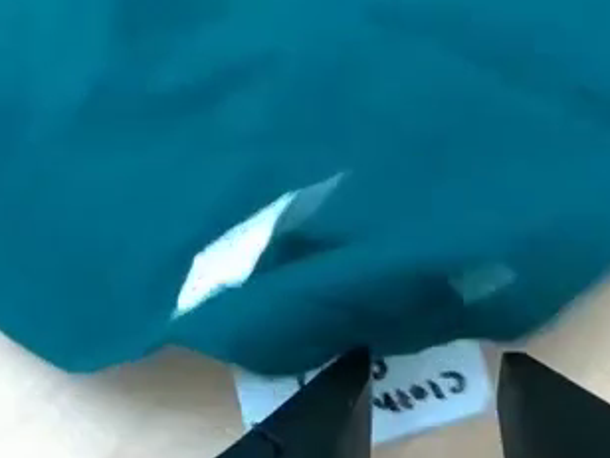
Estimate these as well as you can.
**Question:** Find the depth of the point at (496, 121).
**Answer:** 15.3 centimetres

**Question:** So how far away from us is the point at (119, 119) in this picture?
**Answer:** 16.5 centimetres

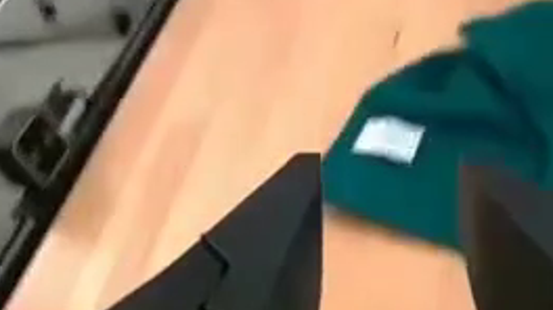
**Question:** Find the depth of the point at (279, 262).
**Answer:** 7.0 centimetres

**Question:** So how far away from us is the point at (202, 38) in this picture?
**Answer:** 60.1 centimetres

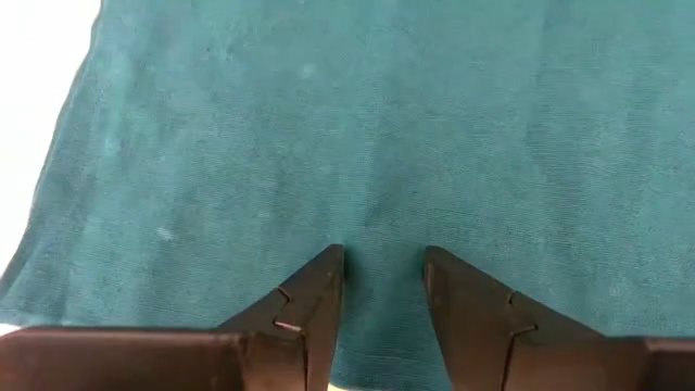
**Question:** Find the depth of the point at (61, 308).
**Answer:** 11.6 centimetres

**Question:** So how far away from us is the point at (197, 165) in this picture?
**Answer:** 12.1 centimetres

